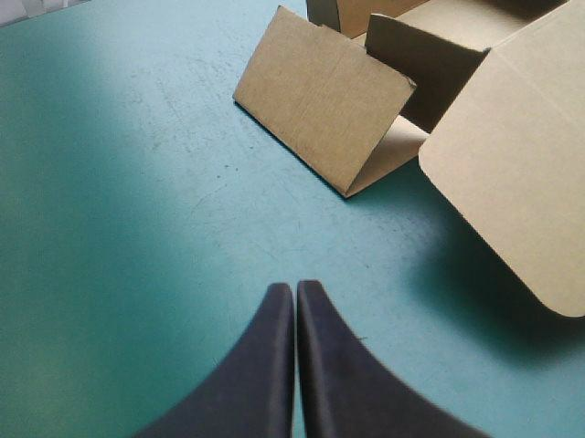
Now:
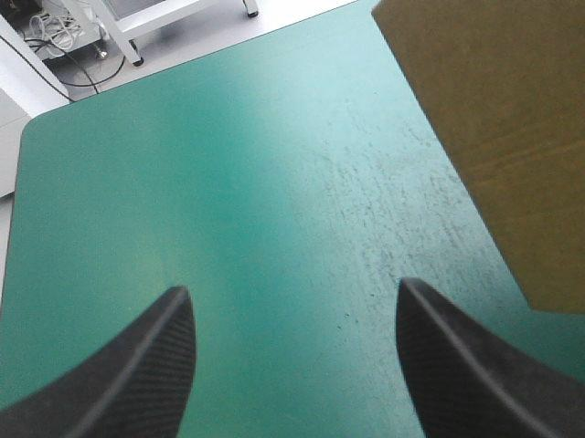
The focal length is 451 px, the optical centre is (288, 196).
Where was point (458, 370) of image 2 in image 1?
on the gripper
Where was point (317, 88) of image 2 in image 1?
[188, 16]
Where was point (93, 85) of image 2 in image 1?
out of view
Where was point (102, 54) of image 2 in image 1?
out of view
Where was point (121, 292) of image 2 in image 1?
out of view
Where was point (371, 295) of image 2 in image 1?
[251, 147]
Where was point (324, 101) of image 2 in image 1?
[195, 24]
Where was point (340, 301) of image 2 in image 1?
[220, 157]
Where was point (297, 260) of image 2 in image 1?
[172, 134]
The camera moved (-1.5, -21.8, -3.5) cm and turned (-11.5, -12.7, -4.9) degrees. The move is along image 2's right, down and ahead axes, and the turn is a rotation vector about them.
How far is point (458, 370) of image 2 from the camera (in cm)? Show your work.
Match in image 1: it moves with the camera, so can't triangulate
Estimated depth ≈ 8.1 cm
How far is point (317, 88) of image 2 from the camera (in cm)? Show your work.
Match in image 1: (188, 16)
Lens distortion: small
Corrected for the turn = (188, 16) rotated by (11.5, 12.7, 4.9) degrees = (306, -99)
Disparity in y = -99 - 88 = -187 px
Pixels from centre = -99 - 196 = -295 px
Depth = (focal length · move down - pixels from centre · move ahead) / disparity = (451 · (-21.8) - (-295) · (-3.5)) / (-187) = (-9831.8 - 1032.5) / (-187) = -10864.3 / (-187) = 58.1 cm
